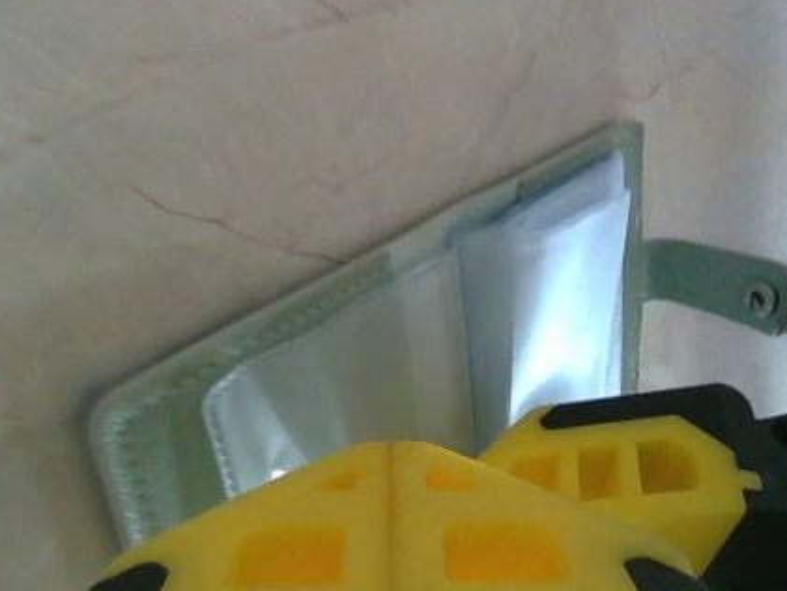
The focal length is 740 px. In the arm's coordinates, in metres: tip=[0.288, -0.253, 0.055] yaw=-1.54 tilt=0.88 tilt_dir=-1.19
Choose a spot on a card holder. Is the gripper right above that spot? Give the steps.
Card holder: pixel (359, 352)
Going straight down, the gripper lands at: (227, 402)
Gap right in the image ≈ 0.030 m
Gap up in the image ≈ 0.000 m
Image right, in the arm's axes = (cos(yaw), sin(yaw)) = (cos(-1.54), sin(-1.54)) = (0.031, -1.000)
Image up, in the arm's axes = (-sin(yaw), cos(yaw)) = (1.000, 0.031)
Move = gap right × image right + gap up × image up = 0.030 × (0.031, -1.000) + 0.000 × (1.000, 0.031) = (0.001, -0.030) m
Goal = tip + move = (0.288, -0.253) + (0.001, -0.030) = (0.289, -0.283) m
Distance to move = √(0.001² + (-0.030)²) = 0.030 m
Lined up (within 0.02 m)? 0.030 ≥ 0.02, so no
